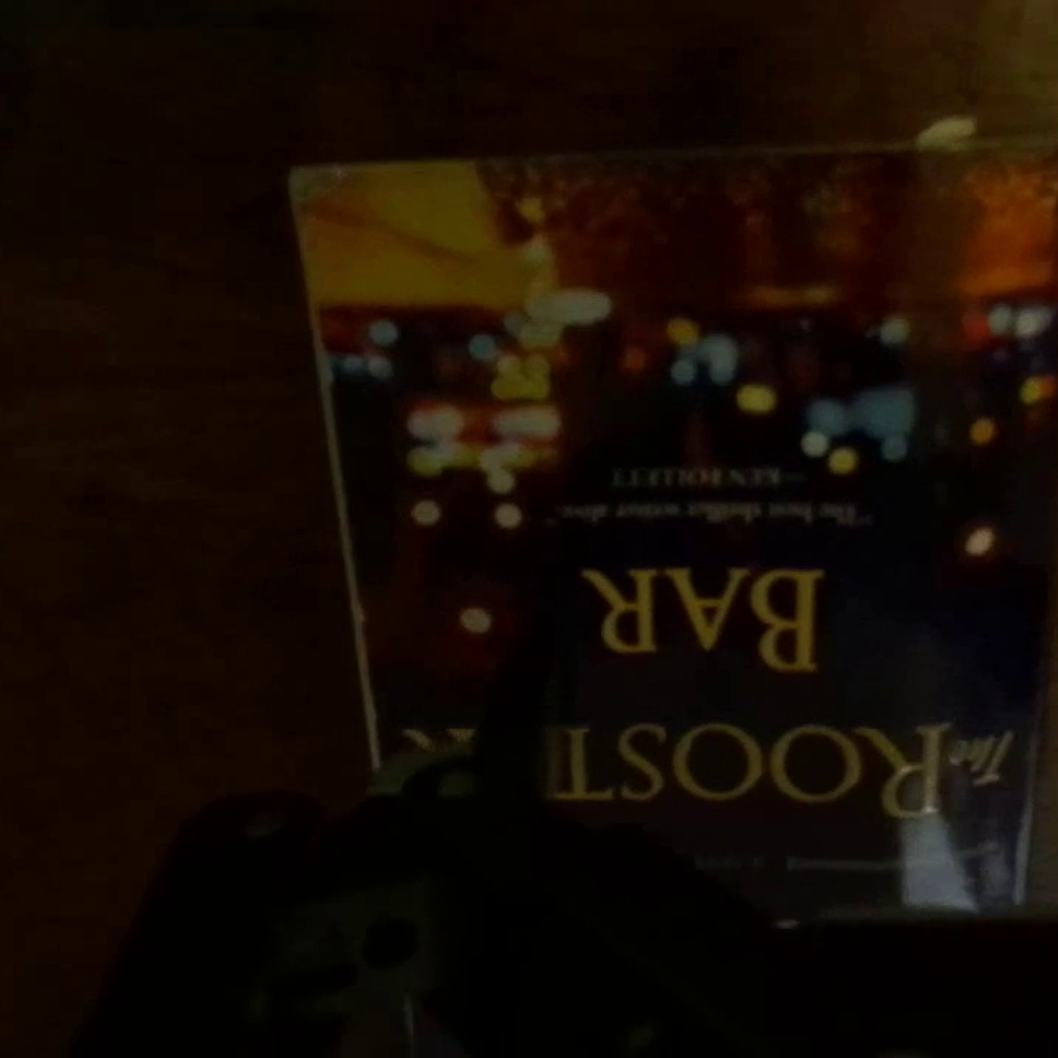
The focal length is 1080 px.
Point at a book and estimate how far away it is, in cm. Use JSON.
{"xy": [697, 365], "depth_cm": 14.3}
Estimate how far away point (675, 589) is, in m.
0.154
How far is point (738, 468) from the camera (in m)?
0.147
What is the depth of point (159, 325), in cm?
16.9
